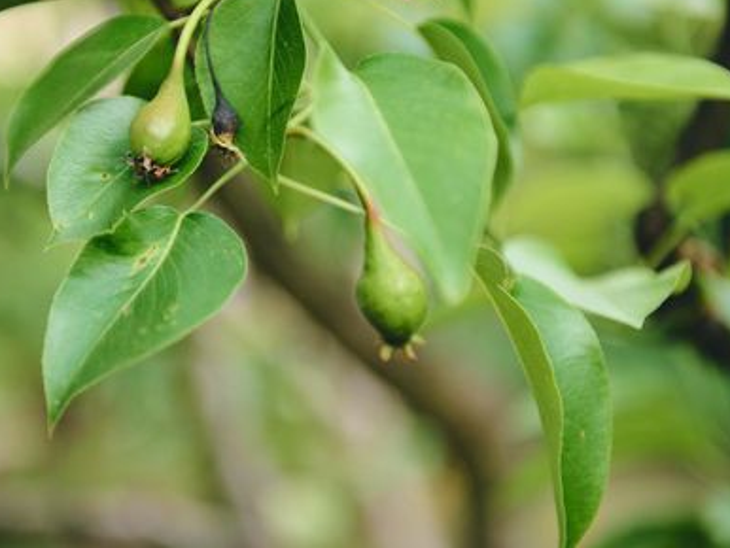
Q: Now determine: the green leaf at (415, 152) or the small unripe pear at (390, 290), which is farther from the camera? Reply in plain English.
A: The small unripe pear is further away.
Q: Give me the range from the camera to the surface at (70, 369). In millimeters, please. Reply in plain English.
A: 331 mm from the camera.
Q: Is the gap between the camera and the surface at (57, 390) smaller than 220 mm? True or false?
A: False
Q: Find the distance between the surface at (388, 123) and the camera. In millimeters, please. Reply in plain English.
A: It's about 331 mm away.
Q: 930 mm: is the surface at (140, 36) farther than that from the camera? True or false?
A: False
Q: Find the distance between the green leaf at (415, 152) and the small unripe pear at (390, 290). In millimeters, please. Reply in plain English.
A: Approximately 57 mm.
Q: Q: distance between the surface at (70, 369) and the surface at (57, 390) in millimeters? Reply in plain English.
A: Close to 5 mm.
